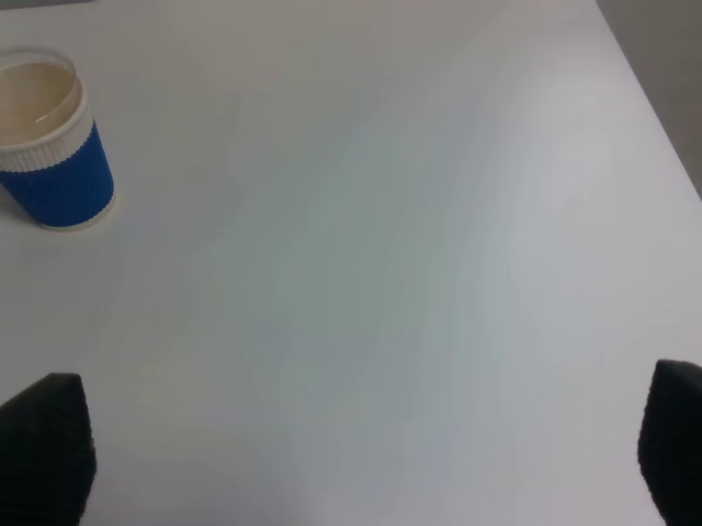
Camera-to-spot at (629, 155) range? Say it as you would aloud. Answer: forty-eight centimetres
Camera-to-spot at (44, 438) range? Say it as you would aloud. Answer: ten centimetres
Camera-to-spot at (581, 481) range? Say it as you would aloud. Answer: thirty-four centimetres
Camera-to-spot at (78, 261) range? Say it as you would aloud. Answer: forty-three centimetres
Camera-to-spot at (133, 217) range? Say it as you would aloud. Answer: forty-five centimetres
Camera-to-spot at (582, 91) range? Say it as you would aloud. Answer: fifty-two centimetres
